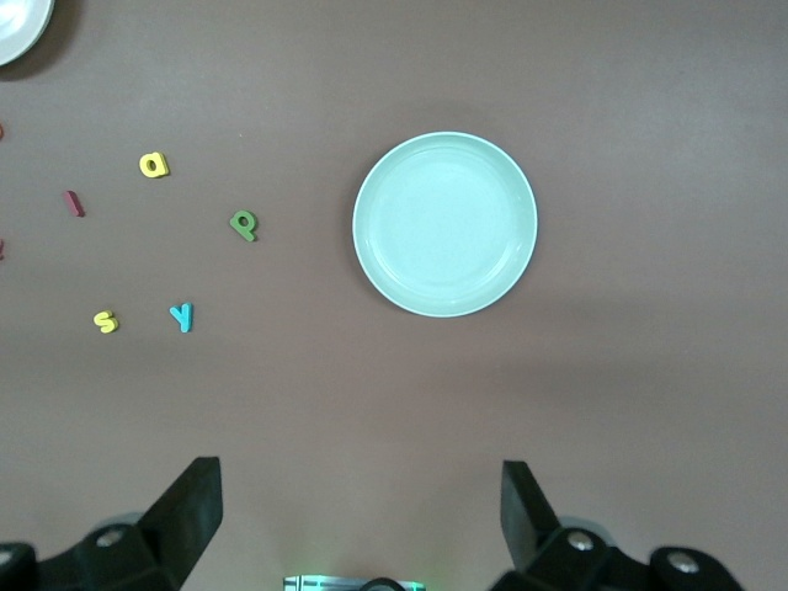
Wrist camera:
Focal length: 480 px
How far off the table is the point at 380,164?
2.3 cm.
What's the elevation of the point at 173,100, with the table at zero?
0.0 cm.
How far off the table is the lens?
53.9 cm.
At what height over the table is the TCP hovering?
39.4 cm.
